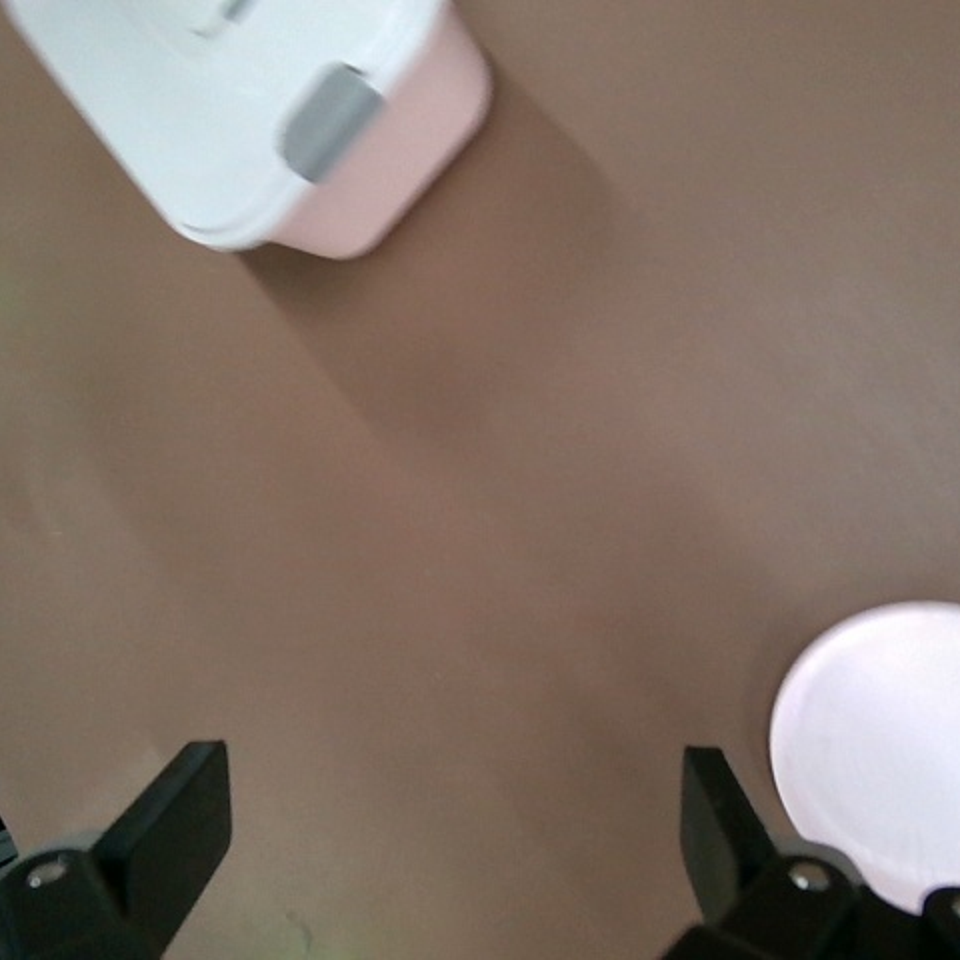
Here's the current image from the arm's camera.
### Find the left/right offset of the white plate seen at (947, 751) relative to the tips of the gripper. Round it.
Right 27 cm

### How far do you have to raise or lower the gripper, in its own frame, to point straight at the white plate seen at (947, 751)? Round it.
Down 14 cm

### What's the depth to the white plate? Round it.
Approx. 46 cm

